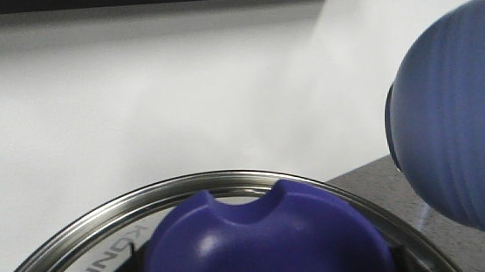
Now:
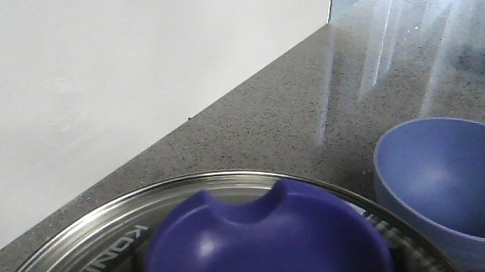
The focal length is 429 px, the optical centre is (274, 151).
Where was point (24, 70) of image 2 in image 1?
[228, 138]
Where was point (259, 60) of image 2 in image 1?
[377, 153]
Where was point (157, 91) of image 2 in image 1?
[298, 164]
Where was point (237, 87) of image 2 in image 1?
[355, 171]
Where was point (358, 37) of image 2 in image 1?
hidden
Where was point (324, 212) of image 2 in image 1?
moved
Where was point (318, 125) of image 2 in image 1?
[416, 217]
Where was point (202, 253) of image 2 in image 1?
moved
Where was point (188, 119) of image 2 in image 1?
hidden
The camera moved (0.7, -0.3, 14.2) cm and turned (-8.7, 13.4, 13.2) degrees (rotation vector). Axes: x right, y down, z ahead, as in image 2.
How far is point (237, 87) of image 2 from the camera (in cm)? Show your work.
In image 1: (355, 171)
Lens distortion: small
Without the rotation = (355, 171) rotated by (8.7, -13.4, -13.2) degrees = (249, 99)
Shift in x = 249 − 237 = 12 px
Pixels from centre = 249 − 274 = -25 px
Depth = (focal length × move right − pixels from centre × move ahead) ÷ shift = (429 × 0.7 − (-25) × 14.2) ÷ 12 = (300.3 − (-355)) ÷ 12 = 655.3 ÷ 12 = 54.6 cm
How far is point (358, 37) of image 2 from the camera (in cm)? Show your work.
In image 1: hidden, so can't triangulate
Estimated depth ≈ 67.6 cm
